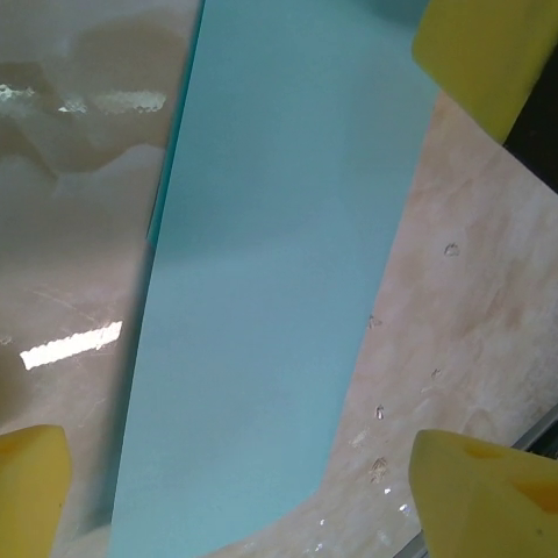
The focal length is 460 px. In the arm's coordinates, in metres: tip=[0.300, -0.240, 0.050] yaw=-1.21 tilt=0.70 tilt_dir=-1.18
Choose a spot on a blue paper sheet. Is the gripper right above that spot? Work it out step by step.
Blue paper sheet: pixel (309, 104)
Going straight down, the gripper lands at: (150, 369)
Gap right in the picture ≈ 0.052 m
Gap up in the picture ≈ 0.063 m
Picture right, in the arm's axes = (cos(yaw), sin(yaw)) = (cos(-1.21), sin(-1.21)) = (0.353, -0.936)
Picture up, in the arm's axes = (-sin(yaw), cos(yaw)) = (0.936, 0.353)
Move = gap right × picture right + gap up × picture up = 0.052 × (0.353, -0.936) + 0.063 × (0.936, 0.353) = (0.077, -0.026) m
Goal = tip + move = (0.300, -0.240) + (0.077, -0.026) = (0.377, -0.266) m
Distance to move = √(0.077² + (-0.026)²) = 0.081 m
Lined up (within 0.02 m)? 0.081 ≥ 0.02, so no
